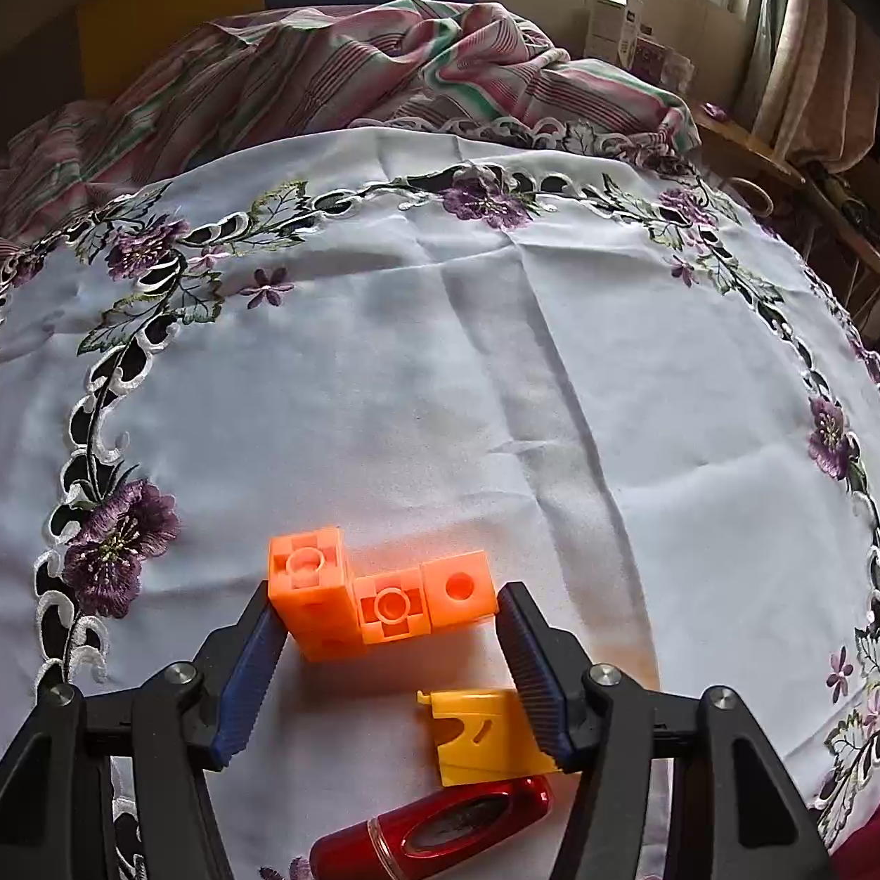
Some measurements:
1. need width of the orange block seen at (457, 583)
about 19 mm
